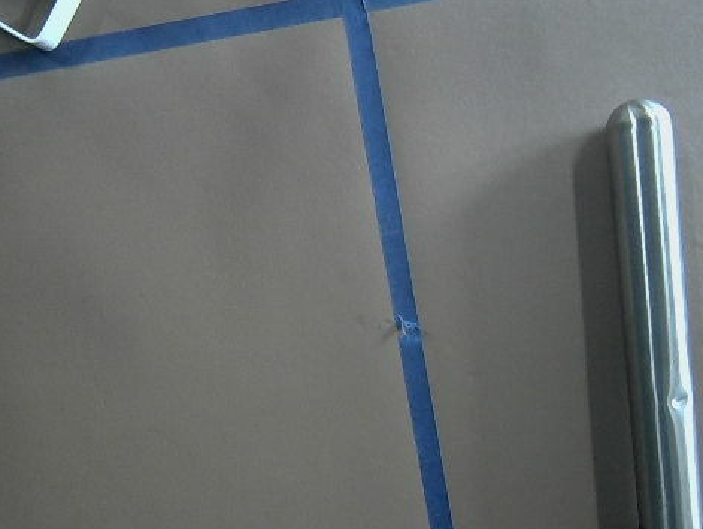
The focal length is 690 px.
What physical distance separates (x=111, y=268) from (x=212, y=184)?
5.5 cm

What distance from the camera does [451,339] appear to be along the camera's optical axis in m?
0.29

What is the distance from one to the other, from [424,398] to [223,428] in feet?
0.29

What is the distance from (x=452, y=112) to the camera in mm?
285

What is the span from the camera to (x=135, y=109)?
0.938ft

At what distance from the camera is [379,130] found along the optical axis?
286 millimetres

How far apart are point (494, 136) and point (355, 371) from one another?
0.11 meters

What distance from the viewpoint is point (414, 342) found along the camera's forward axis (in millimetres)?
291

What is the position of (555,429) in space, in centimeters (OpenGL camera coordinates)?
(8.8, -7.1, -29.3)

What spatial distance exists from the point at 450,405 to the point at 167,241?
0.14m

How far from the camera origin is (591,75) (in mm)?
284

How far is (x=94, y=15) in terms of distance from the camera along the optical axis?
284 mm

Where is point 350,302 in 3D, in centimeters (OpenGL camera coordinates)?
(-0.1, -1.6, -29.0)

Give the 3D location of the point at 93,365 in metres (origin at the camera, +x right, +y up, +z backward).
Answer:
(-0.109, -0.043, -0.293)

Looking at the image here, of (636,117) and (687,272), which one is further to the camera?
(687,272)

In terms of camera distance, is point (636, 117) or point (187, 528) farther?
point (187, 528)

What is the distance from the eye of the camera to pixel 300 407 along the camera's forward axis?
0.29 meters

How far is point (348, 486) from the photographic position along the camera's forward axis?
29.5 cm

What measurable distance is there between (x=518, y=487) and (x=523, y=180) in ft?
0.43

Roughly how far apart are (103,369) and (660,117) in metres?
0.25
